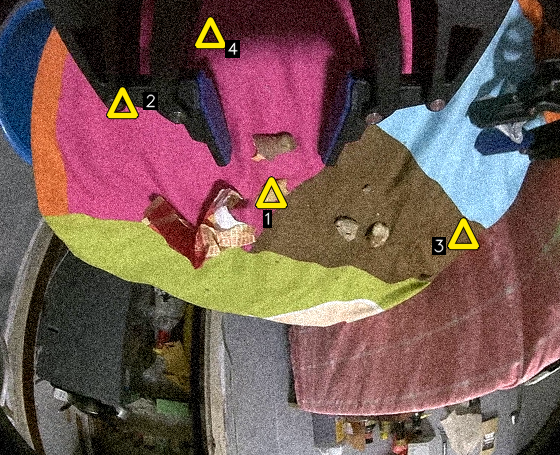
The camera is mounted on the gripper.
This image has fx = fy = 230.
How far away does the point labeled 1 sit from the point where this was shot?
14.2 centimeters
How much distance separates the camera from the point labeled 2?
5.7 centimeters
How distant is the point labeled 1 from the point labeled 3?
23.3 centimeters
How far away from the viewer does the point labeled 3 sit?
20.0 centimeters
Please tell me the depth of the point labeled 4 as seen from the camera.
6.5 centimeters
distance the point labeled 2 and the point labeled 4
4.7 centimeters
